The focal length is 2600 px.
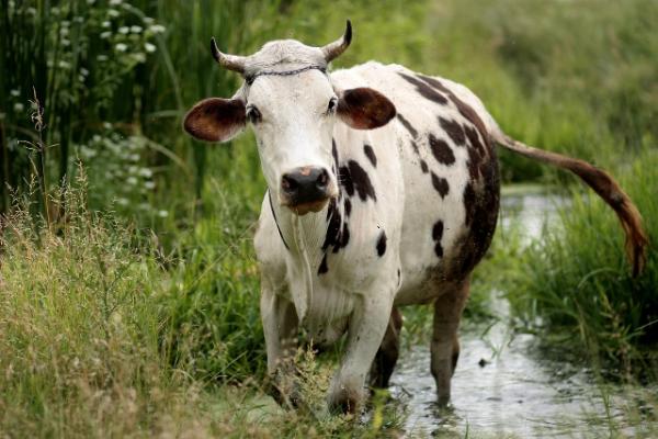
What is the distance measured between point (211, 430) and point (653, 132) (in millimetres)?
12792

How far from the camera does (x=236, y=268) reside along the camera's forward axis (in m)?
13.3

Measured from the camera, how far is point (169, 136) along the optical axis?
1748cm

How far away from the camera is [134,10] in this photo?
51.6ft

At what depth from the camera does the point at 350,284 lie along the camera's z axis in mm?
10430

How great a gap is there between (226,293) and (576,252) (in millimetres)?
2284

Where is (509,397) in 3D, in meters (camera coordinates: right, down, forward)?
(0.88, 0.87, 12.71)

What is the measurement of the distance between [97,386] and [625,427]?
321 cm

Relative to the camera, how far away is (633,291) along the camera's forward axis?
13773 mm

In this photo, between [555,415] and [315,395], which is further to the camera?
[555,415]

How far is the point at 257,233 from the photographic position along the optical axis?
35.5ft

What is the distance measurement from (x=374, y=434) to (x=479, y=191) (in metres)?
3.83

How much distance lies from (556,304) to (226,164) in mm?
3417

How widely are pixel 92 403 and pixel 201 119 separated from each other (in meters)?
2.18

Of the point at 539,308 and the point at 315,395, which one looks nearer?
the point at 315,395

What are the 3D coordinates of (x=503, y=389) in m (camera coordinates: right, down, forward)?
(0.88, 0.85, 13.05)

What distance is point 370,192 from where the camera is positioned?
34.5 ft

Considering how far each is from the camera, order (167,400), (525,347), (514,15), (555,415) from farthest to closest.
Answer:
(514,15) → (525,347) → (555,415) → (167,400)

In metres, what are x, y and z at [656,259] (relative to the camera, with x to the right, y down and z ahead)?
(1.71, 0.21, 13.61)

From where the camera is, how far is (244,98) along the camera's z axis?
33.5ft

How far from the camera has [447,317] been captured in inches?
517

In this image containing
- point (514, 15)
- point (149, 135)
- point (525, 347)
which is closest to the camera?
point (525, 347)

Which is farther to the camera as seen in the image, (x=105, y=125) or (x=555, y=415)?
(x=105, y=125)
